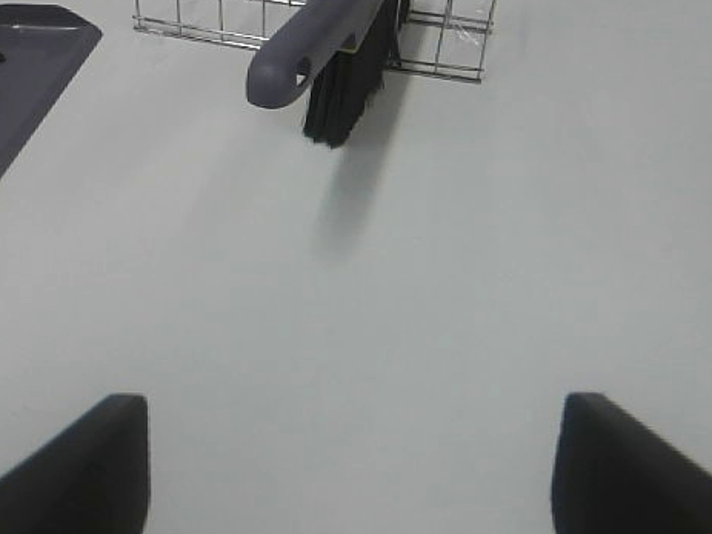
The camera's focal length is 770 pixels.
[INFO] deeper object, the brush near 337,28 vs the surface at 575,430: The brush near 337,28.
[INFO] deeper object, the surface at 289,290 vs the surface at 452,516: The surface at 289,290.
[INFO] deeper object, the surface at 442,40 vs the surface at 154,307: The surface at 442,40.
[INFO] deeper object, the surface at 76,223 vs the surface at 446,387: The surface at 76,223.
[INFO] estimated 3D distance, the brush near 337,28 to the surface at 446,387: 21.5 centimeters.
